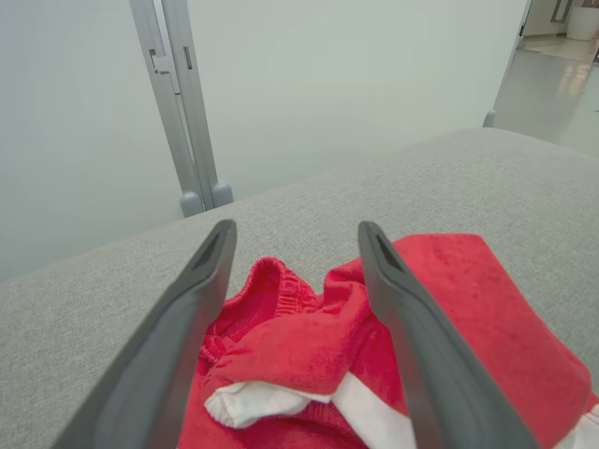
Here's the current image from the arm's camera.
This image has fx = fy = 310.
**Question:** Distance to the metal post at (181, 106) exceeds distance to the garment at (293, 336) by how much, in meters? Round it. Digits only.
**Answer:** 0.38

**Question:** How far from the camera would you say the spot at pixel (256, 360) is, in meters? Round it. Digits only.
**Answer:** 0.13

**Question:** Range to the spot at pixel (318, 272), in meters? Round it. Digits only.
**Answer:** 0.25

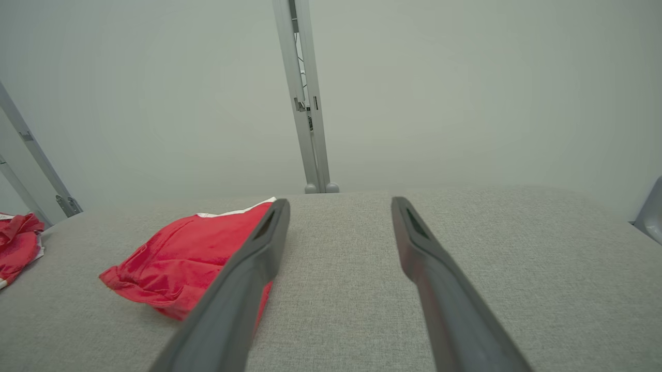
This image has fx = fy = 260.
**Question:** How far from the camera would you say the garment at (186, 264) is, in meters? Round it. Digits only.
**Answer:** 0.26

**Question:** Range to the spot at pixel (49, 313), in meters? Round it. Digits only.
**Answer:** 0.29

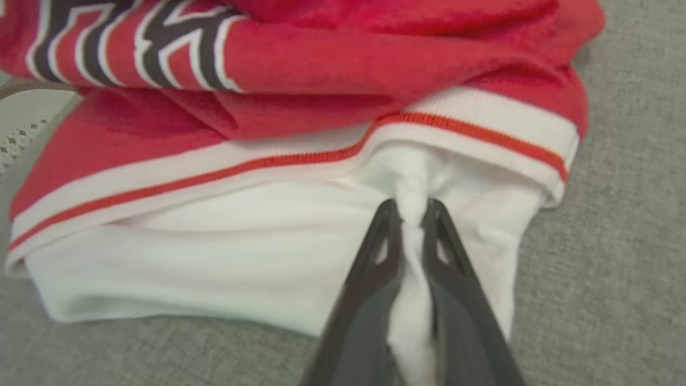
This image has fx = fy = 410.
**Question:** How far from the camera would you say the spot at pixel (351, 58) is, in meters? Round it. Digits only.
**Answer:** 0.10

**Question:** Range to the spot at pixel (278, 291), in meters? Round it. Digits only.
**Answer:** 0.11

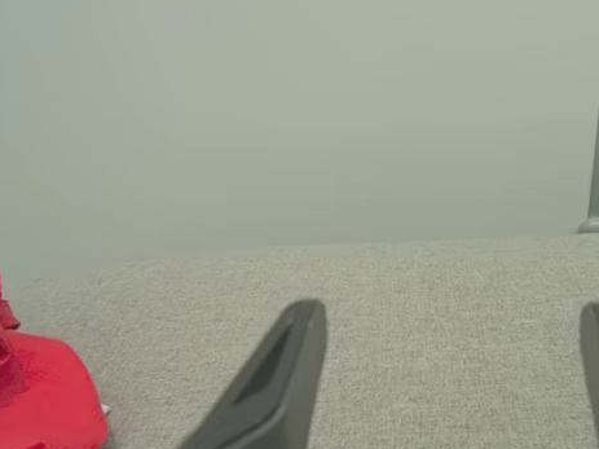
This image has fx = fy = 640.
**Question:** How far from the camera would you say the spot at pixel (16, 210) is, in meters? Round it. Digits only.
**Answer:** 0.82

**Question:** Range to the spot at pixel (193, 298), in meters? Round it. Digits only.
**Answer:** 0.40

